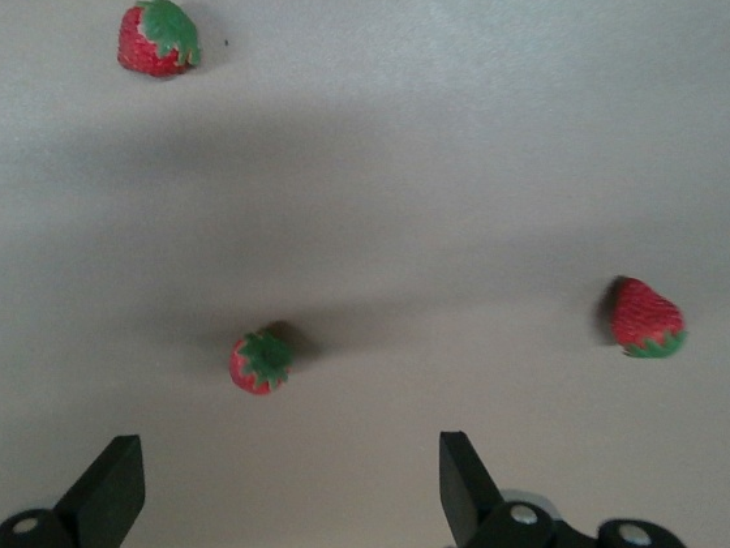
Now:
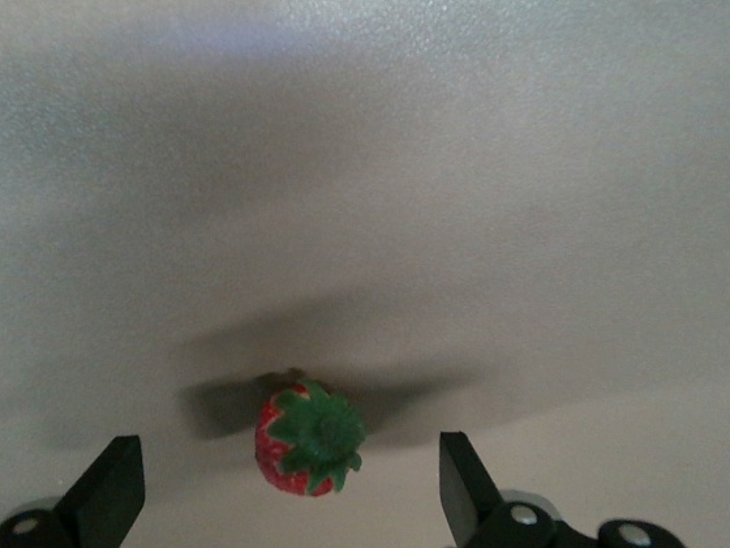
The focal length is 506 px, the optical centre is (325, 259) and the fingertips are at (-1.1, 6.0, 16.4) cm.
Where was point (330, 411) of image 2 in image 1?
[272, 346]
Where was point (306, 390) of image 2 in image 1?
[261, 335]
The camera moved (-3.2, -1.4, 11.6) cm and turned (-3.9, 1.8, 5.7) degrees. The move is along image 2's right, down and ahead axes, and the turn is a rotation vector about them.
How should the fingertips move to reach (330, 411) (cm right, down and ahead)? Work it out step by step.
In image 1: (272, 346)
Lens distortion: small
Corrected for the turn = (272, 346) rotated by (3.9, -1.8, -5.7) degrees = (264, 317)
Disparity in y = 317 - 411 = -94 px
Pixels from centre = 317 - 259 = 58 px
Depth = (focal length * move down - pixels from centre * move ahead) / disparity = (506 * (-1.4) - 58 * 11.6) / (-94) = (-708.4 - 672.8) / (-94) = -1381.2 / (-94) = 14.7 cm
Right of the camera = (x - centre x) * depth / focal length = (330 - 325) * 14.7 / 506 = 0.1 cm
Down from the camera = (y - centre y) * depth / focal length = (411 - 259) * 14.7 / 506 = 4.4 cm
From the fingertips = (right, down, depth) - fingertips = (0.1, 4.4, 14.7) - (-1.1, 6.0, 16.4) = (1.2, -1.6, -1.7) cm
Between the fingers? maybe
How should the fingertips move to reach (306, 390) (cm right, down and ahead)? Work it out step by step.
In image 1: (261, 335)
Lens distortion: small
Corrected for the turn = (261, 335) rotated by (3.9, -1.8, -5.7) degrees = (252, 307)
Disparity in y = 307 - 390 = -83 px
Pixels from centre = 307 - 259 = 48 px
Depth = (focal length * move down - pixels from centre * move ahead) / disparity = (506 * (-1.4) - 48 * 11.6) / (-83) = (-708.4 - 556.8) / (-83) = -1265.2 / (-83) = 15.2 cm
Right of the camera = (x - centre x) * depth / focal length = (306 - 325) * 15.2 / 506 = -0.6 cm
Down from the camera = (y - centre y) * depth / focal length = (390 - 259) * 15.2 / 506 = 3.9 cm
From the fingertips = (right, down, depth) - fingertips = (-0.6, 3.9, 15.2) - (-1.1, 6.0, 16.4) = (0.5, -2.1, -1.2) cm
Between the fingers? no
